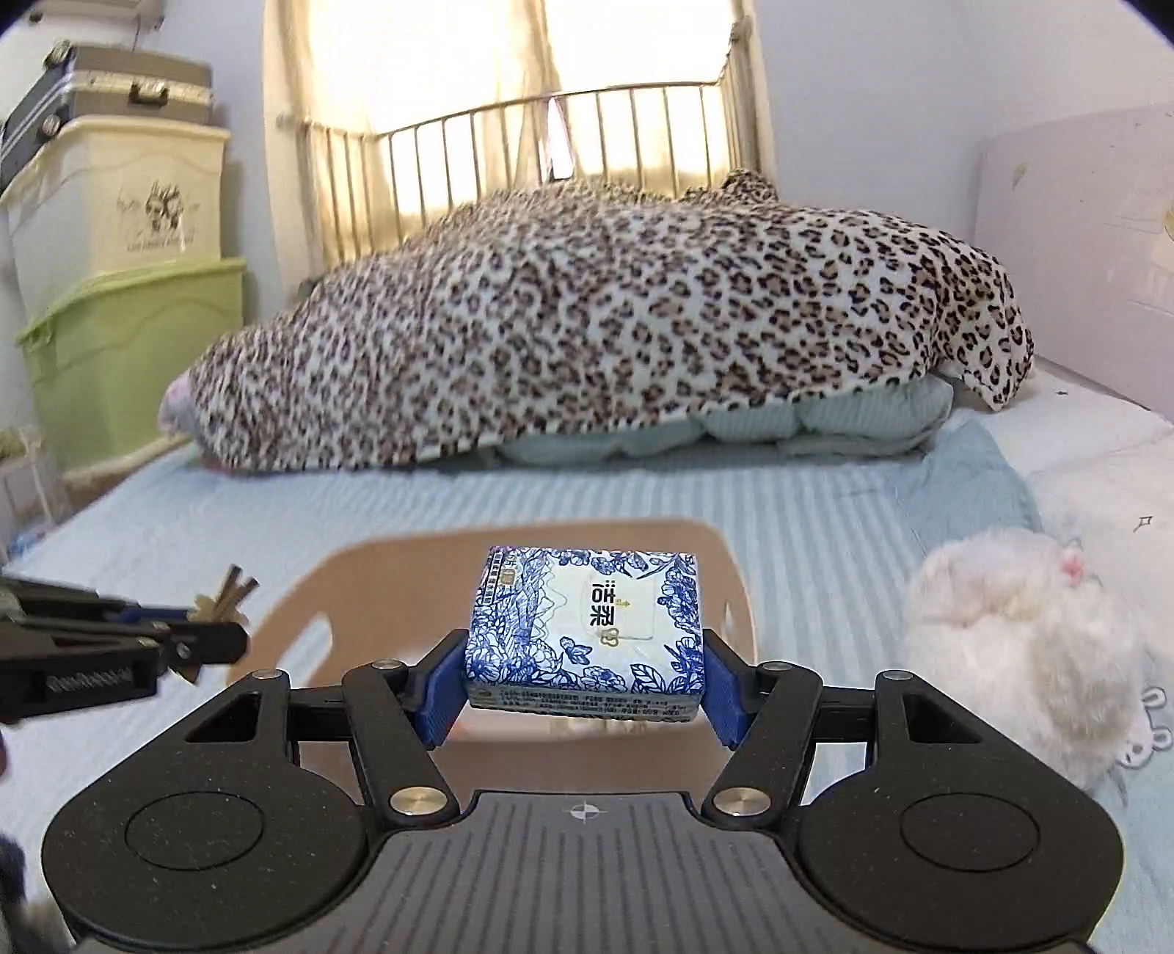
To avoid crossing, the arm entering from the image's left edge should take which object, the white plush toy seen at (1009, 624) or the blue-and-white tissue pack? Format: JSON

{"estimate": "the blue-and-white tissue pack"}

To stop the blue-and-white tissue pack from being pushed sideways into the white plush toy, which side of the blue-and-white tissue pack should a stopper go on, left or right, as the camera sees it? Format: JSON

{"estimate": "right"}

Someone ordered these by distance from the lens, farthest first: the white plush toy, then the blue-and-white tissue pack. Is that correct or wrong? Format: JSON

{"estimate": "correct"}

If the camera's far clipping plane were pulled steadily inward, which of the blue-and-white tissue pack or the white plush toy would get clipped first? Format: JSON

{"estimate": "the white plush toy"}

